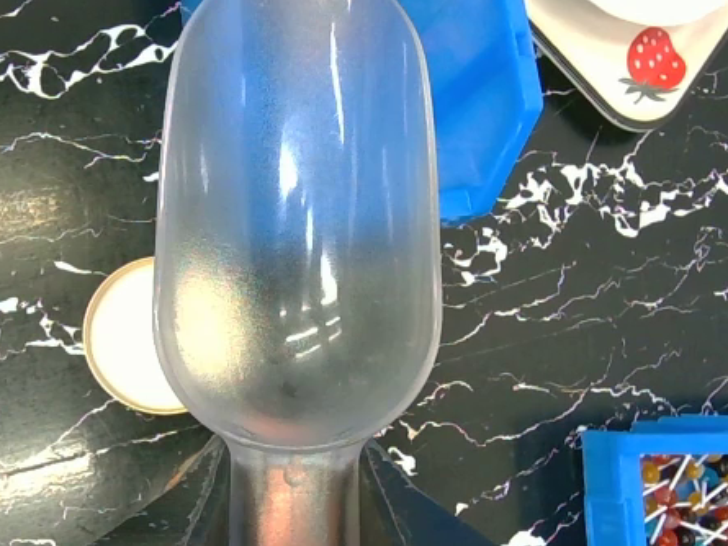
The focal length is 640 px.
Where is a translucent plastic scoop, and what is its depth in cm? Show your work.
Location: (298, 293)
Edge pixels: (162, 359), (432, 359)
Apparent size = 432 - 162 = 270 px
Physical size ≈ 5.3 cm
Distance = focal length · physical size / apparent size = 640 · 5.3 / 270 = 12.6 cm
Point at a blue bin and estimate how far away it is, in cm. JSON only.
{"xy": [614, 505], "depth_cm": 38.2}
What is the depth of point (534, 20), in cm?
42.0
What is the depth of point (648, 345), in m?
0.452
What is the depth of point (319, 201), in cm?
11.7
